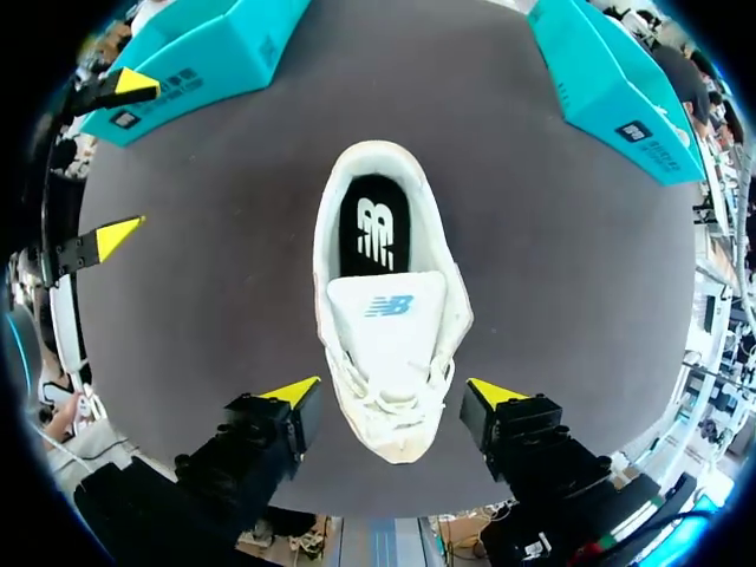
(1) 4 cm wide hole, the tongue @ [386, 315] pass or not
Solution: nope
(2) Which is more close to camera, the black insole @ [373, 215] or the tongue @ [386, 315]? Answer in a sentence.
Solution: In this photo, of the black insole @ [373, 215] and the tongue @ [386, 315], the one closer to the camera is the tongue.
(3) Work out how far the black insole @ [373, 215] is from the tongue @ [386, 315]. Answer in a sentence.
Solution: Measured point to point, the black insole @ [373, 215] and the tongue @ [386, 315] are 8.9 cm apart.
